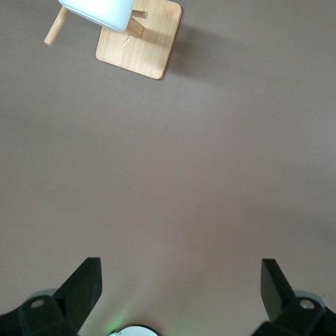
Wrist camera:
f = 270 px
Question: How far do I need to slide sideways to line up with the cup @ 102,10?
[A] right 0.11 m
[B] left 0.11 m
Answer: [B] left 0.11 m

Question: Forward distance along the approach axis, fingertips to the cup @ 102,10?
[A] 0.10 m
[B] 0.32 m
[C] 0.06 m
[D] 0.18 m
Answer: [D] 0.18 m

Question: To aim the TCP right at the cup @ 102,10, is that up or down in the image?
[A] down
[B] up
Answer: [B] up

